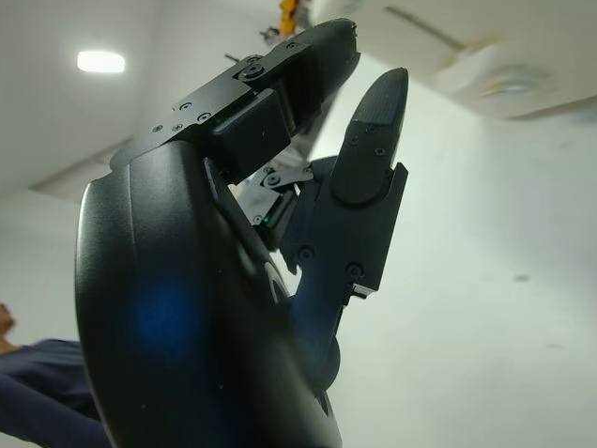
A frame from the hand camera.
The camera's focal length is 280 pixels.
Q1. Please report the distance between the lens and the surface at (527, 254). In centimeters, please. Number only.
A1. 17.9

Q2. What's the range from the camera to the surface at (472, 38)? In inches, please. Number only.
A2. 5.7

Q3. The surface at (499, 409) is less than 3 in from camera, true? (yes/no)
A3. no

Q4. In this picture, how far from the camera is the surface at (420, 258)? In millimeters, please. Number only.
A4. 259

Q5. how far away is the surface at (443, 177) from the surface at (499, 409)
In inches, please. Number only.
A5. 7.0

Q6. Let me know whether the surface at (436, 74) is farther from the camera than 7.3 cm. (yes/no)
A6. yes

